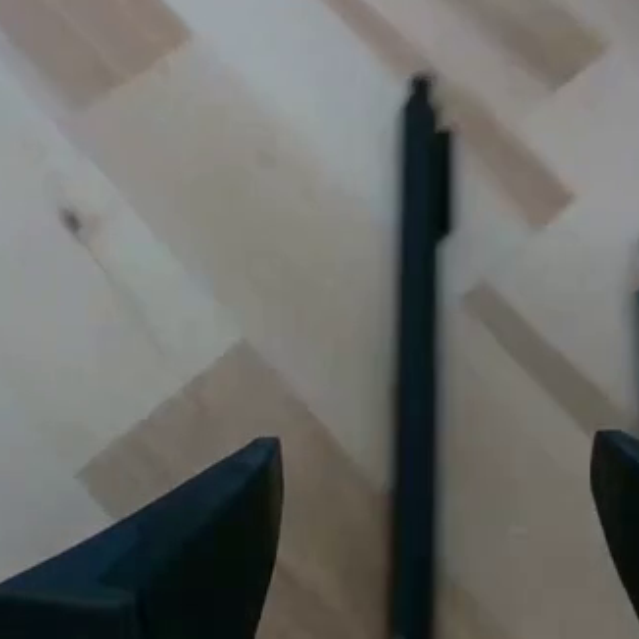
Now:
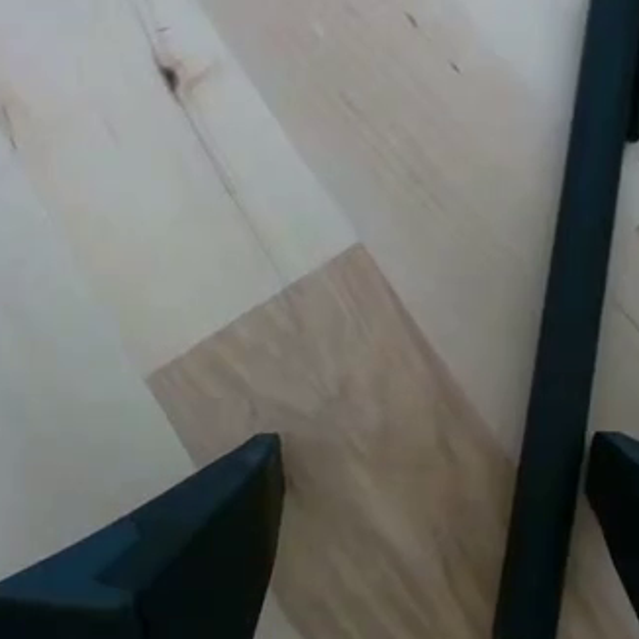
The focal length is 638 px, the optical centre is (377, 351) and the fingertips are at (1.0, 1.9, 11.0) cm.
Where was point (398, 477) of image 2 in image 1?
[296, 515]
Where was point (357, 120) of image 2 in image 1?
[232, 242]
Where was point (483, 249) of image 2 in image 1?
[343, 331]
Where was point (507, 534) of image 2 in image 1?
[388, 547]
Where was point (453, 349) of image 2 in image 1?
[328, 411]
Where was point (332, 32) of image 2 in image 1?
[207, 174]
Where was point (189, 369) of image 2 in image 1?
[116, 456]
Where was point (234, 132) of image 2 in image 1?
[130, 260]
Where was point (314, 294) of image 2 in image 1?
[213, 383]
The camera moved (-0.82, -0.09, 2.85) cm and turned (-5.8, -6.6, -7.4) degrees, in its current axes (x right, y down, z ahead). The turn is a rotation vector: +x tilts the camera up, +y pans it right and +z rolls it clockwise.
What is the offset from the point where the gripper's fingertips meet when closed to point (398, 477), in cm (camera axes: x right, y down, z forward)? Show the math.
Match in image 1: (296, 515)
Lens distortion: small
With the camera's turn undone = (296, 515) rotated by (5.8, 6.6, 7.4) degrees = (355, 440)
Disparity in x = 355 - 398 = -43 px
Pixels from centre = 355 - 377 = -22 px
Depth = (focal length * move right - pixels from centre * move ahead) / disparity = (638 * (-0.82) - (-22) * 2.85) / (-43) = (-523.16 - (-62.7)) / (-43) = -460.46 / (-43) = 10.7 cm
Right of the camera = (x - centre x) * depth / focal length = (398 - 377) * 10.7 / 638 = 0.4 cm
Down from the camera = (y - centre y) * depth / focal length = (477 - 351) * 10.7 / 638 = 2.1 cm
From the fingertips = (right, down, depth) - fingertips = (0.4, 2.1, 10.7) - (1.0, 1.9, 11.0) = (-0.6, 0.2, -0.3) cm
Between the fingers? yes
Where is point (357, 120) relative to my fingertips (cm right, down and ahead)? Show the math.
Match in image 1: (232, 242)
Lens distortion: small
With the camera's turn undone = (232, 242) rotated by (5.8, 6.6, 7.4) degrees = (324, 164)
Disparity in y = 164 - 120 = 44 px
Pixels from centre = 164 - 351 = -187 px
Depth = (focal length * move down - pixels from centre * move ahead) / disparity = (638 * (-0.09) - (-187) * 2.85) / 44 = (-57.42 - (-532.95)) / 44 = 475.53 / 44 = 10.8 cm
Right of the camera = (x - centre x) * depth / focal length = (357 - 377) * 10.8 / 638 = -0.3 cm
Down from the camera = (y - centre y) * depth / focal length = (120 - 351) * 10.8 / 638 = -3.9 cm
From the fingertips = (right, down, depth) - fingertips = (-0.3, -3.9, 10.8) - (1.0, 1.9, 11.0) = (-1.3, -5.8, -0.2) cm
Between the fingers? no
